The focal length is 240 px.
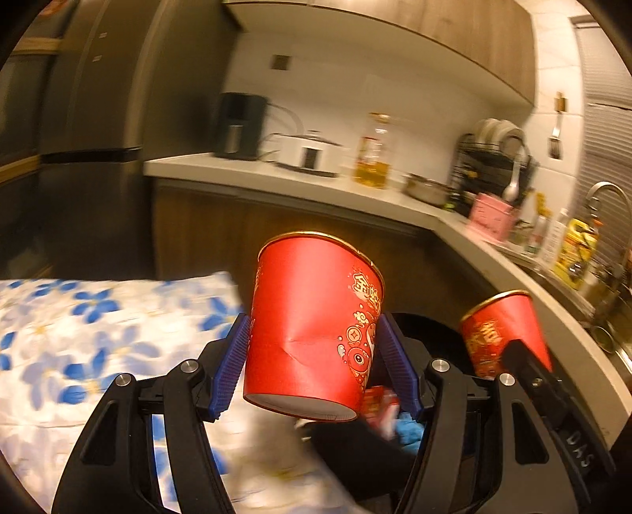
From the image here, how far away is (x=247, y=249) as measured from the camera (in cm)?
77.4

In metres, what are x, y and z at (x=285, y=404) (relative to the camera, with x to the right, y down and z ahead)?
(-0.012, 0.059, 0.086)

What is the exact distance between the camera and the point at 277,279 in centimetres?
11.3

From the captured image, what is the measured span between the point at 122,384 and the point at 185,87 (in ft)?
3.336

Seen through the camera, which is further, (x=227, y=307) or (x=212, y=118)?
(x=212, y=118)

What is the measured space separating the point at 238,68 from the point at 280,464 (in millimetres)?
1456

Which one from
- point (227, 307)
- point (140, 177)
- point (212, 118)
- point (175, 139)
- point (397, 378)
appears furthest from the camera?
point (212, 118)

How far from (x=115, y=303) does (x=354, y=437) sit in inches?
14.95

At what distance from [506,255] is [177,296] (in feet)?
2.899

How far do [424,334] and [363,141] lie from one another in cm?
87.7

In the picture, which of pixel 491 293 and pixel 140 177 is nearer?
pixel 491 293

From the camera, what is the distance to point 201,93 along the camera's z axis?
794 millimetres

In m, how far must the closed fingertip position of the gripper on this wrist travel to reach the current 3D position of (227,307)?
0.281

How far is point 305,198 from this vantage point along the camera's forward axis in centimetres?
69.2

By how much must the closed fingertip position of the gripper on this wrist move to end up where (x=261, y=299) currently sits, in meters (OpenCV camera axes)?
(-0.025, -0.016, -0.019)

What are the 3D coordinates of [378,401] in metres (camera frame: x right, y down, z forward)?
(0.110, 0.244, 0.357)

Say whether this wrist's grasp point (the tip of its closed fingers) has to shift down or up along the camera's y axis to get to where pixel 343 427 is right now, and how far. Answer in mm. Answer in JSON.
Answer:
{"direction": "down", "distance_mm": 124}

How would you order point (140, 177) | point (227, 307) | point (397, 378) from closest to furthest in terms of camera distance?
point (397, 378) < point (227, 307) < point (140, 177)

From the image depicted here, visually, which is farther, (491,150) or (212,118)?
(212,118)

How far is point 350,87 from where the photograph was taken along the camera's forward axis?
99.6 centimetres

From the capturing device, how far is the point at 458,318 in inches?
20.99

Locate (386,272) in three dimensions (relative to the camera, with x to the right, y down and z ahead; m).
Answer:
(0.245, 0.046, 0.807)

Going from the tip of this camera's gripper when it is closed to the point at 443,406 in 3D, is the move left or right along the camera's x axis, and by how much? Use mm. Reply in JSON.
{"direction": "right", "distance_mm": 37}

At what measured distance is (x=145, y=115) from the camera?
525 mm

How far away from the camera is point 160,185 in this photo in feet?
2.211

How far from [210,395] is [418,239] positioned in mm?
795

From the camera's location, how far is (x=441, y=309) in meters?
0.620
